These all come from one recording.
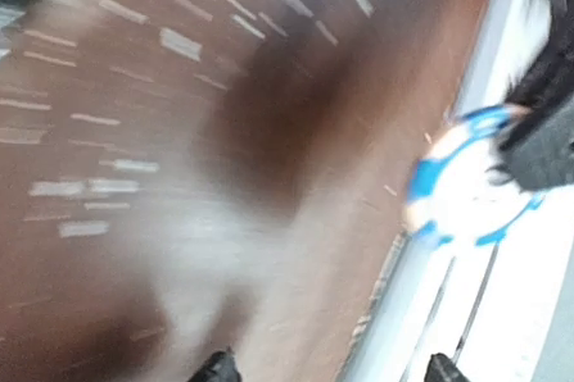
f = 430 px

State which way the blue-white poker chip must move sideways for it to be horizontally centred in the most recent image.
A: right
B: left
B
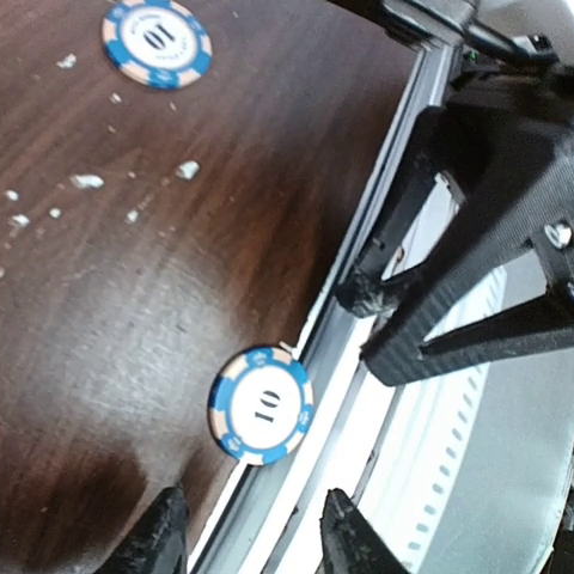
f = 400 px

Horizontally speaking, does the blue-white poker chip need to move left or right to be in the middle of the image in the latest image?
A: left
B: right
B
